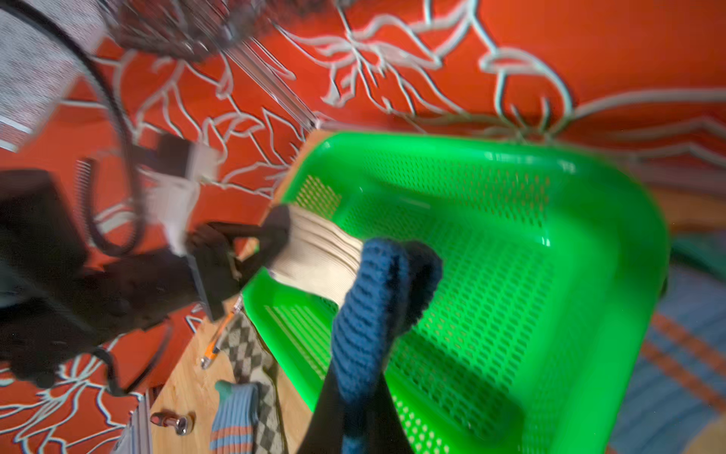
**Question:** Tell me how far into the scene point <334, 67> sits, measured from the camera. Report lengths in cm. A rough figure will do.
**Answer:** 42

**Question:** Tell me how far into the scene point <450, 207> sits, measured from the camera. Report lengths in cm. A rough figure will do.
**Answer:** 32

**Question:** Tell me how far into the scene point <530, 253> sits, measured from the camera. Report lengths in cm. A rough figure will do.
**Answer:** 26

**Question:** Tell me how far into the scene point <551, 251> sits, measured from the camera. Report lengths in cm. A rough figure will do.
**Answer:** 24

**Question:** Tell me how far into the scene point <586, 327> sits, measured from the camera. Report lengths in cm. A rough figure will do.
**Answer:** 17

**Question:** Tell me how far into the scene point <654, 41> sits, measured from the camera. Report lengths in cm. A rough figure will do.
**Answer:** 18

